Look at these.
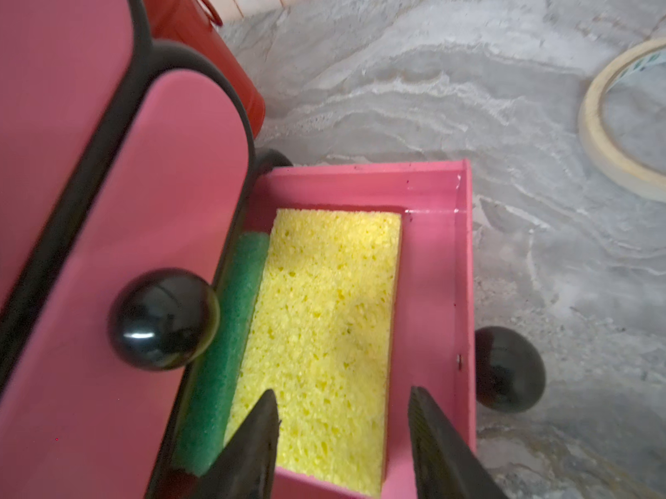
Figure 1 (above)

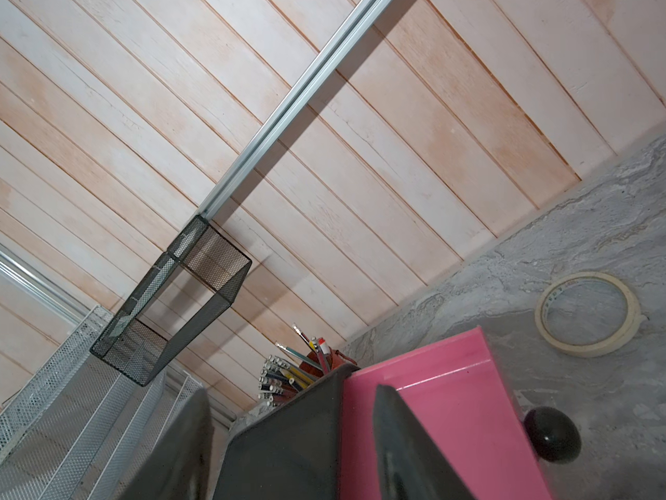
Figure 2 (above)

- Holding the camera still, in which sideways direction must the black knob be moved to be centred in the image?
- Left.
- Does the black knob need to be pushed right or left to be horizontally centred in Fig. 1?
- Right.
